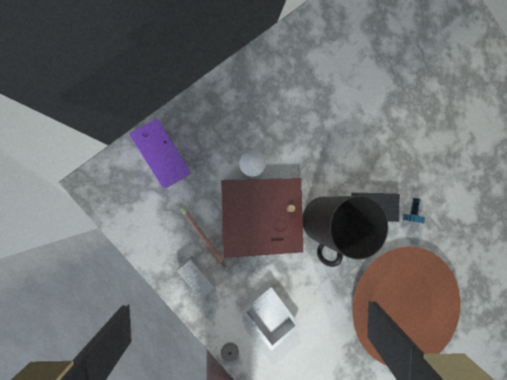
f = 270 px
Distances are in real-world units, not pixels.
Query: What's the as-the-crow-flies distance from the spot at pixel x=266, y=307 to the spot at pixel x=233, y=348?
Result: 94 mm
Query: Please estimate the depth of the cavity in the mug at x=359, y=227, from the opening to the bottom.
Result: 122 mm
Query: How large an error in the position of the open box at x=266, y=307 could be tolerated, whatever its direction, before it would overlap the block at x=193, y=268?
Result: 64 mm
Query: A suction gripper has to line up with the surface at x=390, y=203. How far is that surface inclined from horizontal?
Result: 0 deg
